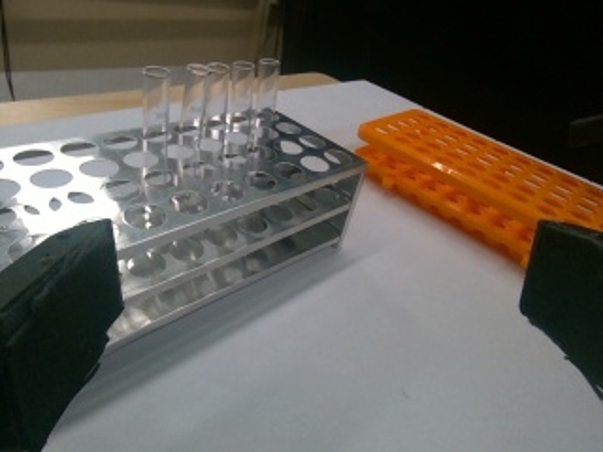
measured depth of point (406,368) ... 24.1 cm
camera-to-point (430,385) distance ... 23.5 cm
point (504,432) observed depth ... 22.2 cm
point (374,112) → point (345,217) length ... 34.2 cm
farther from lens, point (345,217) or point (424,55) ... point (424,55)
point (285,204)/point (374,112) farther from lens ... point (374,112)
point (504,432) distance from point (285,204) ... 17.3 cm
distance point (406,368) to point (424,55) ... 125.5 cm
